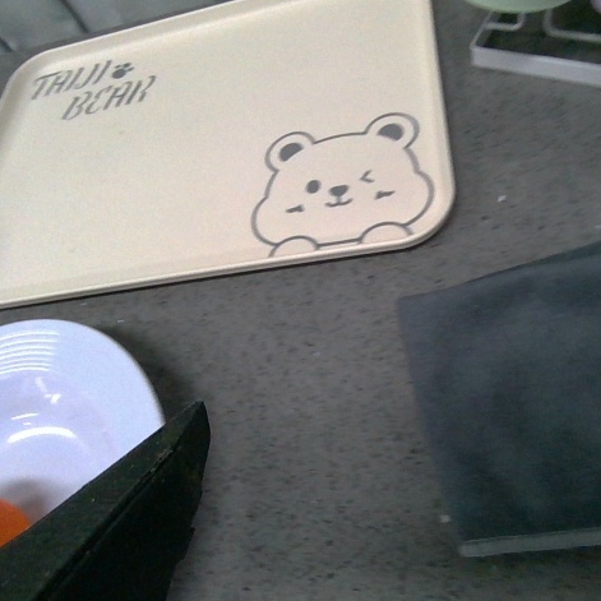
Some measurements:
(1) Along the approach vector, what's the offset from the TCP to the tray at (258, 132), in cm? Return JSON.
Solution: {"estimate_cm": 29.9}
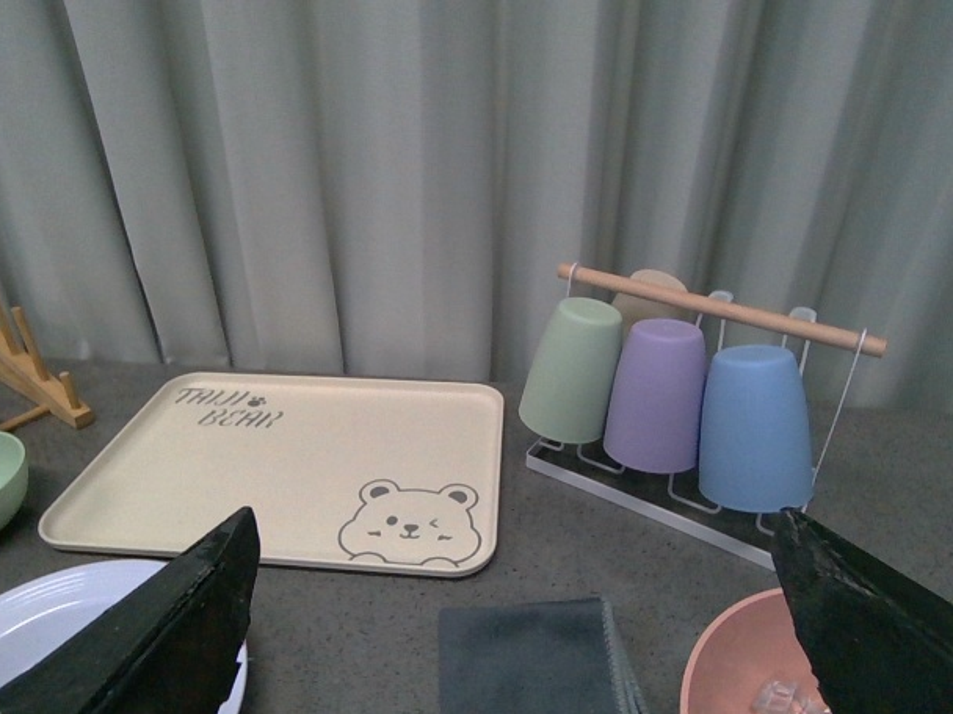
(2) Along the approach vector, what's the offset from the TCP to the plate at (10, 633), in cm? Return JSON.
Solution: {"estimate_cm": 19.1}
